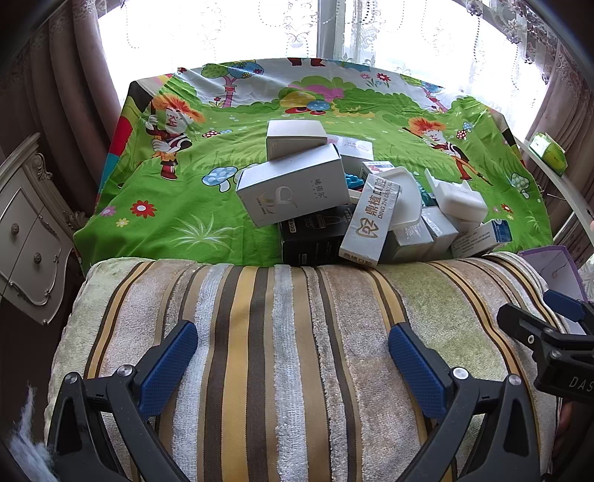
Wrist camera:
- Now determine: point (334,388) or point (249,312), which is farther from the camera?
- Point (249,312)
- Compare the depth of point (249,371) and point (232,161); which is closer to the camera?
- Point (249,371)
- Please tell me the depth of point (377,255) as seen from the camera.
- ~15.6 cm
- I want to know how far point (170,224) is from the camera.
- ~22.4 cm
- What's the z-distance of point (190,416) from the camera?
- ~7.3 cm
